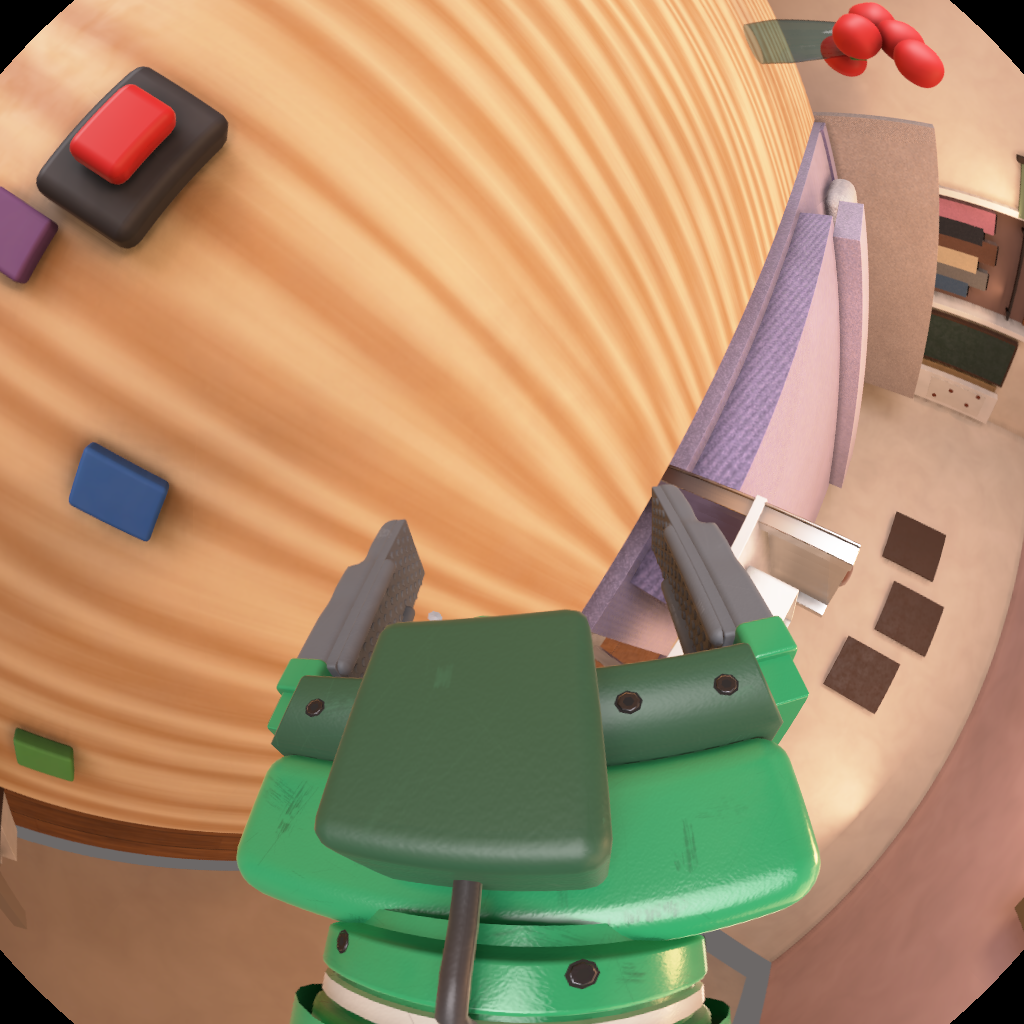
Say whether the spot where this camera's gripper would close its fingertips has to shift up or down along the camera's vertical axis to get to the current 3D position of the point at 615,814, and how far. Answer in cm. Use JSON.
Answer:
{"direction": "down", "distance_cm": 3.4}

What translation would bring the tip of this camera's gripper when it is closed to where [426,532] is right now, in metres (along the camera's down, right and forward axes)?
(0.006, -0.067, 0.119)

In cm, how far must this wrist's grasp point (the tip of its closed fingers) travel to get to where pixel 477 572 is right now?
17.4

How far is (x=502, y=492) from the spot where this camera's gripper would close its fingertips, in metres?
0.15

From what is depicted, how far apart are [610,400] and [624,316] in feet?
0.26

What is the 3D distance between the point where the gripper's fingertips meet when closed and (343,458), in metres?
0.13

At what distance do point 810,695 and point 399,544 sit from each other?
341.5 cm

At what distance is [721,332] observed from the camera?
1.445ft

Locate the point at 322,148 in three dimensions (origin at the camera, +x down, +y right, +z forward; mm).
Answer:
(-189, -99, 134)

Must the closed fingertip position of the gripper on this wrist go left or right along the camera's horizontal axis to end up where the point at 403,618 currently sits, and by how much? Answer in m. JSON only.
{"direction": "left", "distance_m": 0.046}

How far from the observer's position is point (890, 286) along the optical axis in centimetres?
140.2

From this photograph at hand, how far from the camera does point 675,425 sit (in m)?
0.44

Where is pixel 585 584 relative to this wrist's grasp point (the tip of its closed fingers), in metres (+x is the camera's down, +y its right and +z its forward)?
(0.071, 0.073, 0.278)

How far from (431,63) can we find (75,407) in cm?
27.7

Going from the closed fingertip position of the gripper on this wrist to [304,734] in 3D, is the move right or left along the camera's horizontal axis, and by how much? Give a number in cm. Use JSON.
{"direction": "left", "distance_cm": 4.8}

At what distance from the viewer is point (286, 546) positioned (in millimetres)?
214

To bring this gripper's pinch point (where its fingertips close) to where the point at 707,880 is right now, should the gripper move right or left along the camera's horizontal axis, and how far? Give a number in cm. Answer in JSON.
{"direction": "right", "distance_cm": 1.8}

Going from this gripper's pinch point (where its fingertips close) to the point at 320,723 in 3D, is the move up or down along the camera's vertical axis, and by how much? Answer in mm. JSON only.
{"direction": "down", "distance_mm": 33}

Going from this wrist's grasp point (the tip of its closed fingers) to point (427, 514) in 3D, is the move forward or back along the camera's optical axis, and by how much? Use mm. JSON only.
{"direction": "forward", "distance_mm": 114}

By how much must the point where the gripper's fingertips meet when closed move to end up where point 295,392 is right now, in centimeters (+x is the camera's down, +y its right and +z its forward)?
(-7.1, -12.2, 2.9)
